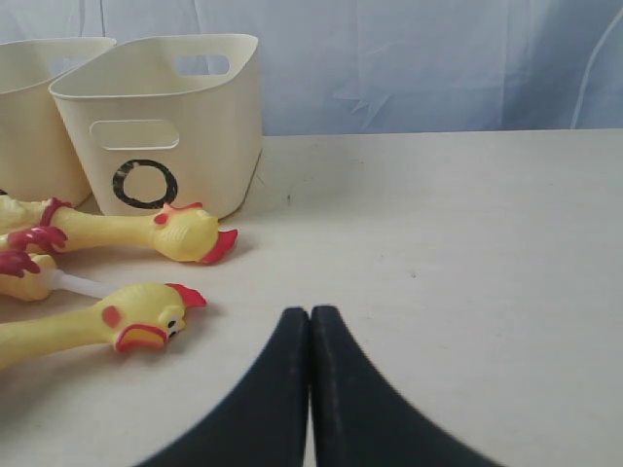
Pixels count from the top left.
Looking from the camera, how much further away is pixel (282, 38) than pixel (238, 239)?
That's about 280mm.
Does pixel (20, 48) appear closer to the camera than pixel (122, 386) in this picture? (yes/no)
no
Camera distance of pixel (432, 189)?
It's about 544mm away.
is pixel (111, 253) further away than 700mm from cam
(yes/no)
no
